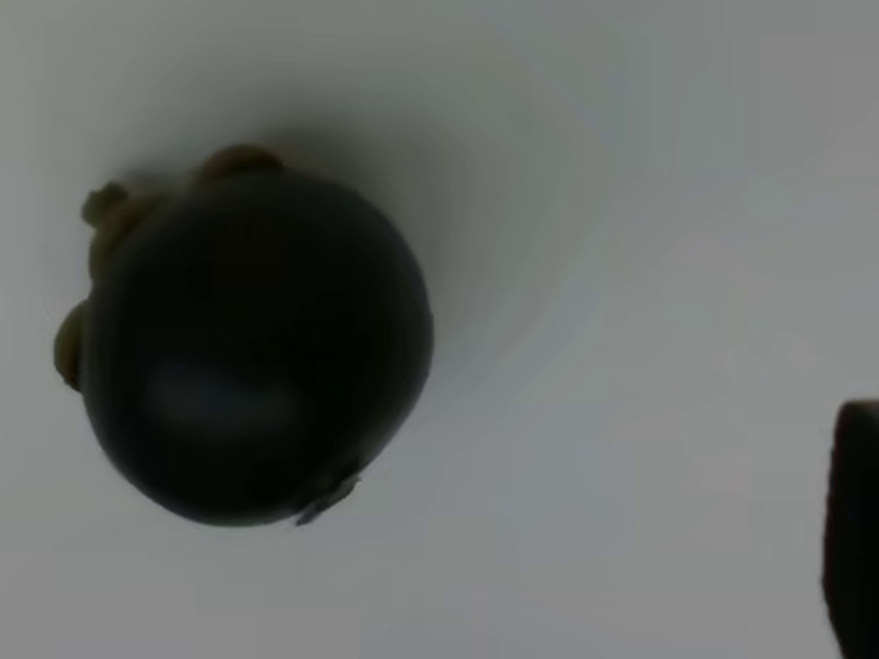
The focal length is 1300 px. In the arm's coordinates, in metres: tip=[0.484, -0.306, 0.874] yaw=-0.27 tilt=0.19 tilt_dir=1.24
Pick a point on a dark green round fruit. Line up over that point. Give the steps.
Dark green round fruit: pixel (258, 346)
Where the gripper would land: (350, 198)
Gap right in the image ≈ -0.015 m
Gap up in the image ≈ -0.020 m
Image right, in the arm's axes = (cos(yaw), sin(yaw)) = (cos(-0.27), sin(-0.27)) = (0.964, -0.267)
Image up, in the arm's axes = (-sin(yaw), cos(yaw)) = (0.267, 0.964)
Move = gap right × image right + gap up × image up = -0.015 × (0.964, -0.267) + (-0.020) × (0.267, 0.964) = (-0.020, -0.015) m
Goal = tip + move = (0.484, -0.306) + (-0.020, -0.015) = (0.464, -0.321) m
Length of the move = √((-0.020)² + (-0.015)²) = 0.025 m
Lined up before moving (within 0.02 m)? 0.025 ≥ 0.02, so no
